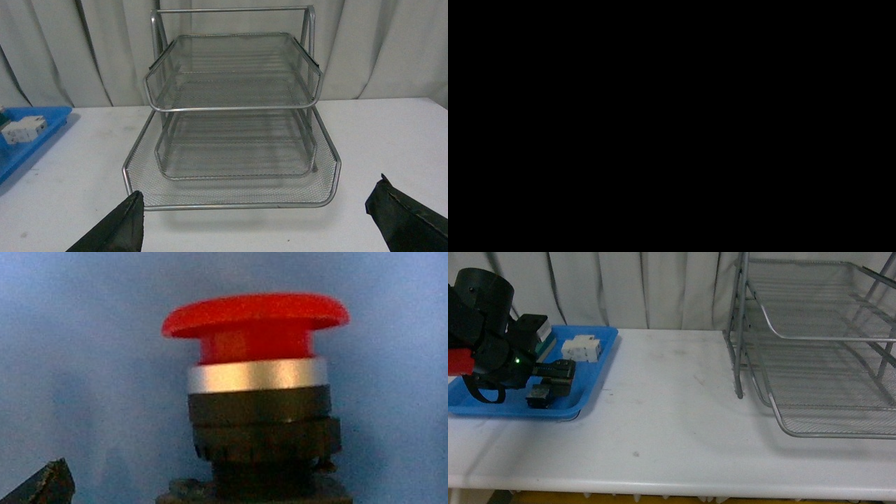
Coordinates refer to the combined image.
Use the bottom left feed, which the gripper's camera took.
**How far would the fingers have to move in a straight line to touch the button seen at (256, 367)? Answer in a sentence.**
The gap between the jaw tips and the button seen at (256, 367) is about 0.9 inches.

